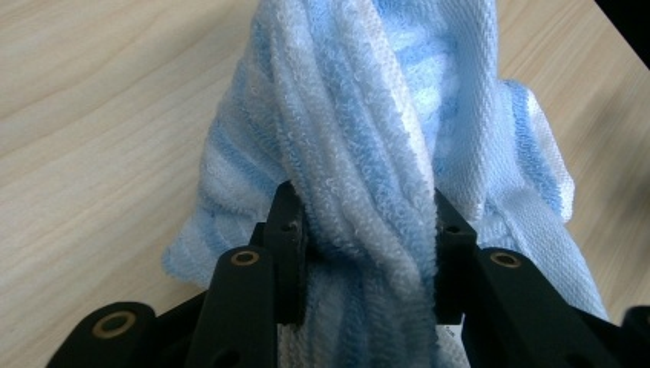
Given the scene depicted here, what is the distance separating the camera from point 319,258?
9.0cm

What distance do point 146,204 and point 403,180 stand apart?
0.391 feet

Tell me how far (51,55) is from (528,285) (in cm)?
19.7

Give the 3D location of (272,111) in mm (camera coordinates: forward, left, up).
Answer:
(96, 15, 21)

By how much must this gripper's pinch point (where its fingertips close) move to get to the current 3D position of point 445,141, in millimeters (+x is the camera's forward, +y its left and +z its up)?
(1, -32, 22)

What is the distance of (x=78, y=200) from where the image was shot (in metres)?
0.14

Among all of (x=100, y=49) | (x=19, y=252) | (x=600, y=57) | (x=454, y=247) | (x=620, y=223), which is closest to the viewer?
(x=454, y=247)

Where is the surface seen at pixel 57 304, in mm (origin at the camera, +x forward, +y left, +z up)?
(130, 105, -47)

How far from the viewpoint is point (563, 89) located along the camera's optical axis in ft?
0.83

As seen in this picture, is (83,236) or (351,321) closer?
(351,321)

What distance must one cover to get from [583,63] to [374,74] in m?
0.28

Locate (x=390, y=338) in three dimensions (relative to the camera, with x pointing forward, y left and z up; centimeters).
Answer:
(7.7, -1.5, -3.5)

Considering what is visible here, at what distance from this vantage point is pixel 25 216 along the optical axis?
0.433ft

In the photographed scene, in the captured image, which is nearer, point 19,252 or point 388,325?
point 388,325

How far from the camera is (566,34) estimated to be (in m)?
0.27

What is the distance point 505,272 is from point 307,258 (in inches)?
1.86

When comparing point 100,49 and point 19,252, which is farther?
point 100,49

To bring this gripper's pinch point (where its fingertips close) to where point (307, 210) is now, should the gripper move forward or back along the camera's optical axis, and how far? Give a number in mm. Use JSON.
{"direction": "back", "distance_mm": 25}

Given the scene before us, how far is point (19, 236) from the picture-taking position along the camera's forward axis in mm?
130

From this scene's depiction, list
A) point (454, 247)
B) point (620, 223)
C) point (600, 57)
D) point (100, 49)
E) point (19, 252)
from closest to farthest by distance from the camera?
1. point (454, 247)
2. point (19, 252)
3. point (100, 49)
4. point (620, 223)
5. point (600, 57)

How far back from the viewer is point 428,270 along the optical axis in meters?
0.08

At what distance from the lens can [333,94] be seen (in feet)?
0.27

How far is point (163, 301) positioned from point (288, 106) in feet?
0.35

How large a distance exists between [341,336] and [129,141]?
12.9cm

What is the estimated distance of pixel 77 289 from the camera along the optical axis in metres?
0.13

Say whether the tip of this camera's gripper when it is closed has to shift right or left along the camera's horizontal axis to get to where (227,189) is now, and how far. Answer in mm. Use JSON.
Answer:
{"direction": "left", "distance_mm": 43}

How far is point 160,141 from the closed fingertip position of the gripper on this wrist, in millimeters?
99
